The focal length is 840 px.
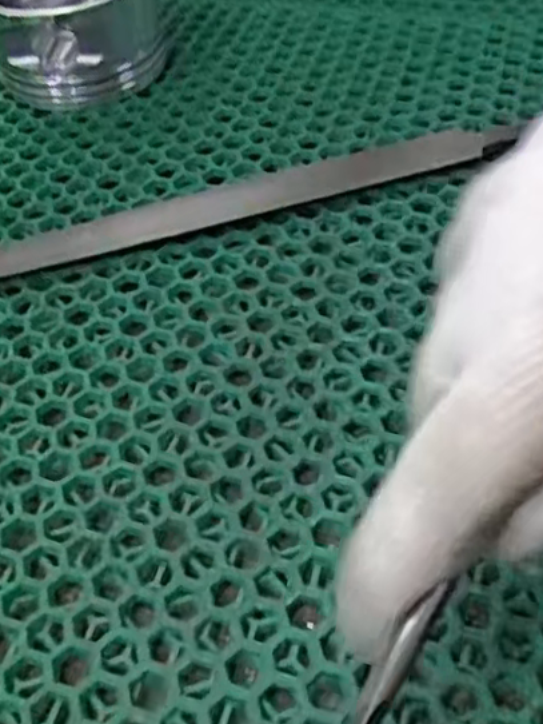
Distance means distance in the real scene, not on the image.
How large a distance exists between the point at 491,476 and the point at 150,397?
138mm

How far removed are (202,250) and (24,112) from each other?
0.414 ft

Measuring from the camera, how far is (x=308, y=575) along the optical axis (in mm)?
224

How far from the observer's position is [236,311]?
288mm

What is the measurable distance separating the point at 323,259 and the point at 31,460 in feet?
0.401

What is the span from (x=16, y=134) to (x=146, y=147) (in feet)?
0.196

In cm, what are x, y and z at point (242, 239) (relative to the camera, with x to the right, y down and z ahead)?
(-1.1, -4.5, 31.1)

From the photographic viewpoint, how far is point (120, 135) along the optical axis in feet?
1.178

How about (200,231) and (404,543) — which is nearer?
(404,543)

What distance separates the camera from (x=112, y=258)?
0.306 meters

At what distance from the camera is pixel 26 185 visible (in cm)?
34.0

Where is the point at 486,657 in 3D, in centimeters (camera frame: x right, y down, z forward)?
(5.3, 7.2, 20.5)

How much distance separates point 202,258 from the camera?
0.997 feet

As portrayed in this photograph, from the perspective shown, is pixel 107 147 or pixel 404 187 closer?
pixel 404 187

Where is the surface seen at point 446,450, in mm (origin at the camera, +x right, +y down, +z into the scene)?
(32, 16, 154)

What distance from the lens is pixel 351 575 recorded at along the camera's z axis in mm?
165

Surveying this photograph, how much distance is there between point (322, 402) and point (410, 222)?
0.089 metres

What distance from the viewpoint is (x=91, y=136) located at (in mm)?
360

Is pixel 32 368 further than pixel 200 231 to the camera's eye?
No

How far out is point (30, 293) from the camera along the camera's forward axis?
29.9 centimetres

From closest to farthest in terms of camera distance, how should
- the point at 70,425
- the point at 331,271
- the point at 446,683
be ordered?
the point at 446,683 < the point at 70,425 < the point at 331,271

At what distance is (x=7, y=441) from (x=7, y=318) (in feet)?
0.174

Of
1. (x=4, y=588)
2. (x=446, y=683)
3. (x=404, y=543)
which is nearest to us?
(x=404, y=543)
